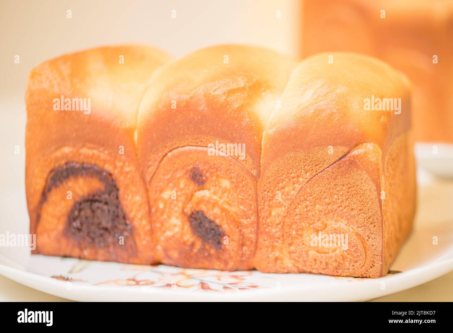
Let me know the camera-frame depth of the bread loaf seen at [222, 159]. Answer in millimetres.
361 mm
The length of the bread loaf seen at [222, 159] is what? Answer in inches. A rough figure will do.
8 in
